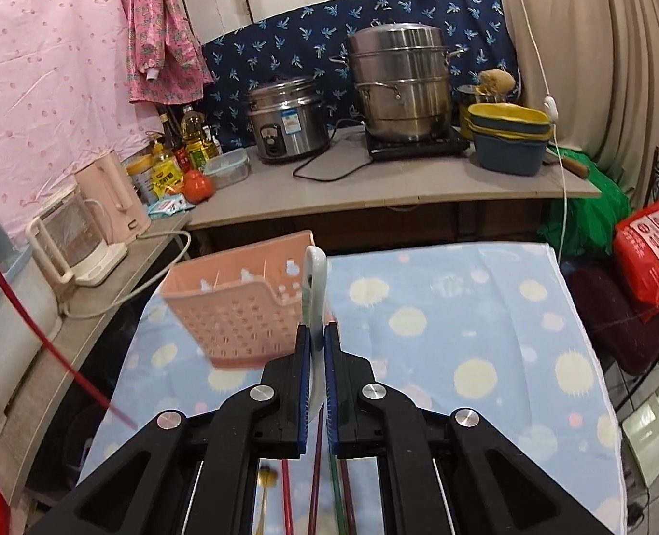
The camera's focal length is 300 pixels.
Along the camera's viewing axis, the blue dotted tablecloth at (461,322) is 365 mm out.
In the depth comparison of the counter at (413,187) and the rice cooker at (289,120), the closer one is the counter.
The actual distance between the gold spoon at (265,482) and the kettle at (84,236) is close to 636 mm.
